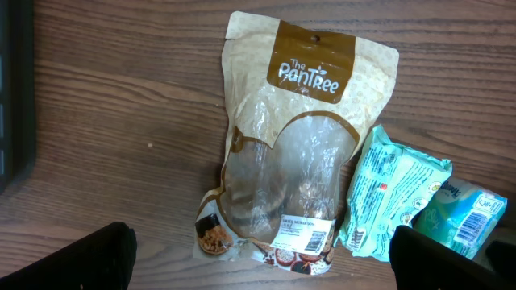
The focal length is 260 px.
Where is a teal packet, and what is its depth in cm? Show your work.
Location: (400, 176)
Edge pixels: (358, 255), (412, 149)
Size in the image = sqrt((412 - 358)^2 + (255 - 149)^2) = 119 px
True size ≈ 11.2 cm
Distance = focal length * true size / size in the image = 260 * 11.2 / 119 = 24.5 cm
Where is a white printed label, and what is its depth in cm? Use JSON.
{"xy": [301, 236], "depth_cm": 22.9}
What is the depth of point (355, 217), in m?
0.240
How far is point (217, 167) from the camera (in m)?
0.256
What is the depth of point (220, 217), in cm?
23.3
